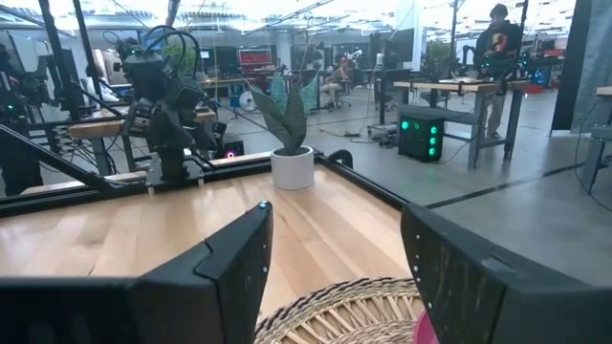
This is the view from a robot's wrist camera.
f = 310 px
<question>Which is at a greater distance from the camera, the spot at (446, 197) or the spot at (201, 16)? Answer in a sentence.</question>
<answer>Looking at the spot at (446, 197) and the spot at (201, 16), the one further back is the spot at (201, 16).</answer>
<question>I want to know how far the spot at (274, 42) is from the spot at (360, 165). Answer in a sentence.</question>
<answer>The real-world distance between the spot at (274, 42) and the spot at (360, 165) is approximately 2.26 meters.</answer>
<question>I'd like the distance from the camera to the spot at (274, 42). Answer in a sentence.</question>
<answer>The spot at (274, 42) lies at roughly 4.45 meters from the camera.</answer>
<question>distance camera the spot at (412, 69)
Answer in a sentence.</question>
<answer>In this image, the depth of the spot at (412, 69) is roughly 4.34 meters.</answer>
